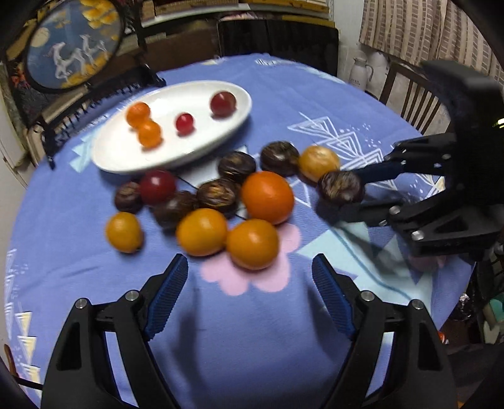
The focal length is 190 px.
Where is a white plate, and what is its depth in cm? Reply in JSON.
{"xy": [118, 152], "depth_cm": 23.2}
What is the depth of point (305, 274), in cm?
13.8
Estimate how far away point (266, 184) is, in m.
0.144
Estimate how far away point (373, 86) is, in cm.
101.0
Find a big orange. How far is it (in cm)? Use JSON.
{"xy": [266, 193], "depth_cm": 14.1}
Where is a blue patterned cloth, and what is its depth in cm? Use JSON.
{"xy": [242, 340], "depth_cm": 11.0}
